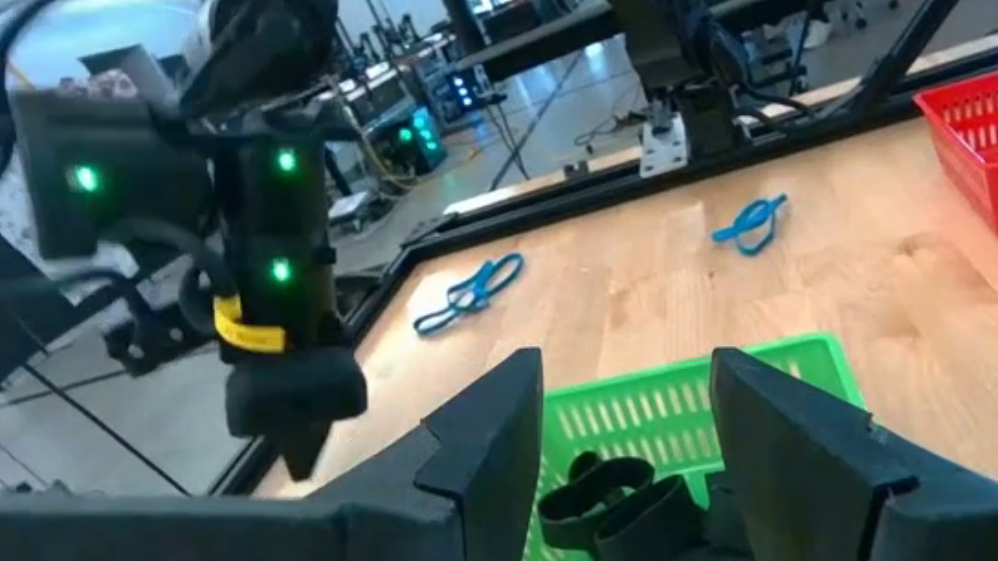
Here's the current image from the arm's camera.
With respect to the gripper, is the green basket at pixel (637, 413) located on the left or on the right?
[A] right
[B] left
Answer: A
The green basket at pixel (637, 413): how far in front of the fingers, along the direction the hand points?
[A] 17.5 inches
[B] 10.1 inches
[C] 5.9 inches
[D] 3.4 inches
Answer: C
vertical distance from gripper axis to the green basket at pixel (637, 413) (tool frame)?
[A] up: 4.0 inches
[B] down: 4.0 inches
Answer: B
